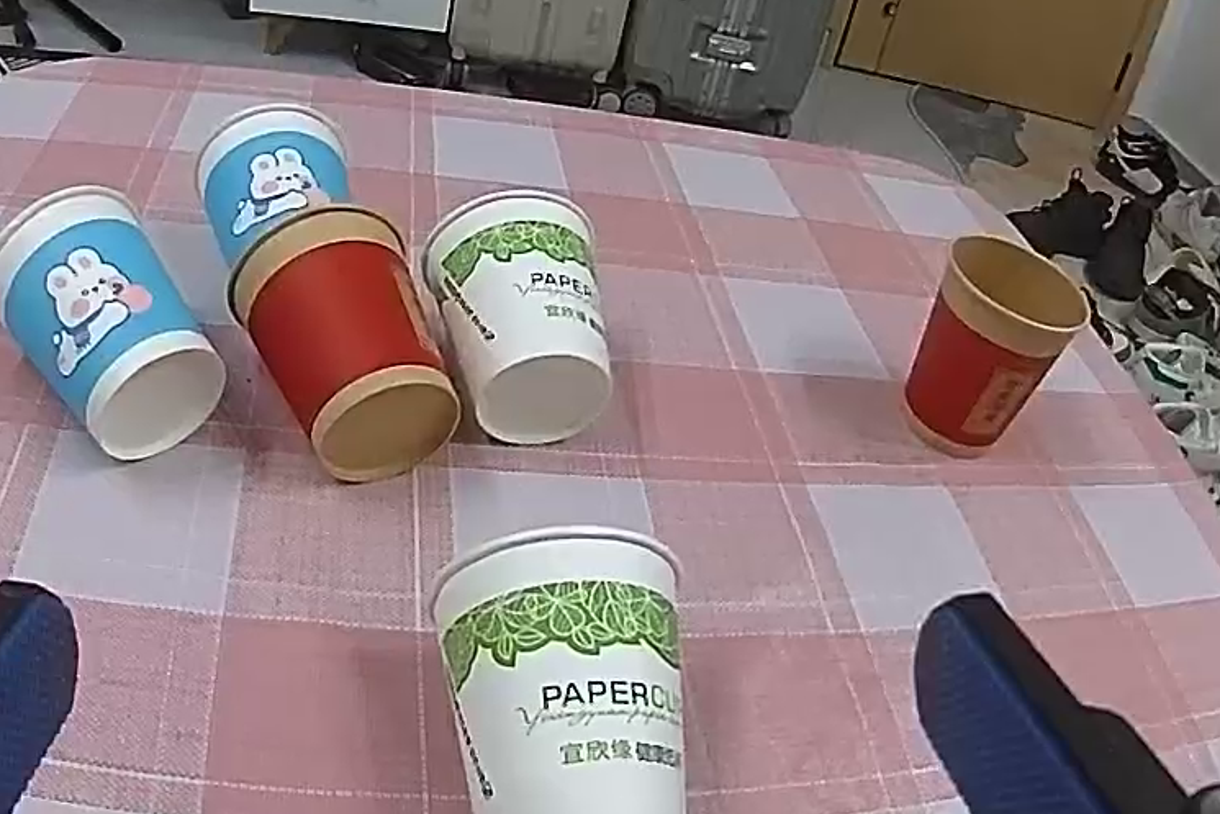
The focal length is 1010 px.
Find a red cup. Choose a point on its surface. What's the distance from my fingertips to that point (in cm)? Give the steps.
Where the fingertips would meet: at (490, 565), depth ≈ 13.1 cm
Red cup: at (323, 297), depth ≈ 35.7 cm
Forward = object depth − fingertip depth = 35.7 − 13.1 = 22.6 cm
Right of the fingertips ≈ -6.0 cm
Down from the fingertips ≈ -3.7 cm
Total distance = √(forward² + right² + down²) = √(22.6² + (-6.0)² + (-3.7)²) = 23.7 cm
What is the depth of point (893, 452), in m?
0.428
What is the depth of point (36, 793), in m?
0.240
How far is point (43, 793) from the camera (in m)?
0.241
